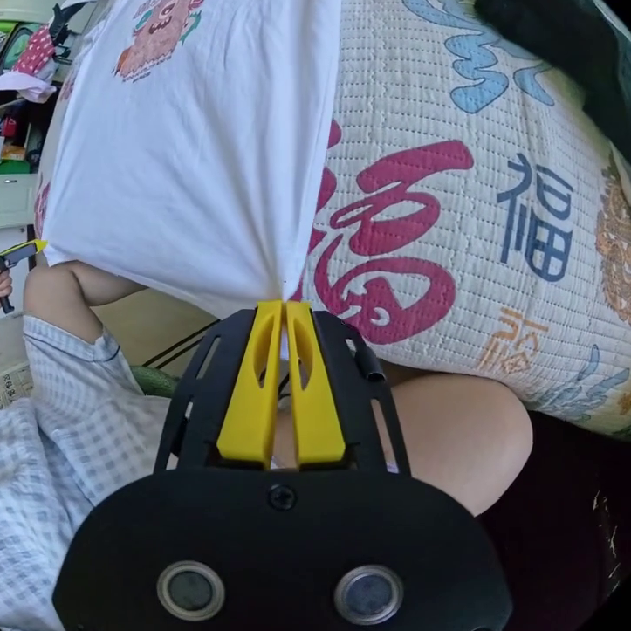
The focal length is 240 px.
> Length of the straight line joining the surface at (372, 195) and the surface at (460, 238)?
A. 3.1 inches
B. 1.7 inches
A
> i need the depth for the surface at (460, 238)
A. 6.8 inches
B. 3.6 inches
A
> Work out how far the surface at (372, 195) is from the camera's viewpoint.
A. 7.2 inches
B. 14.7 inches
A
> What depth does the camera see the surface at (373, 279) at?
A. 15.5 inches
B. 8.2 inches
B
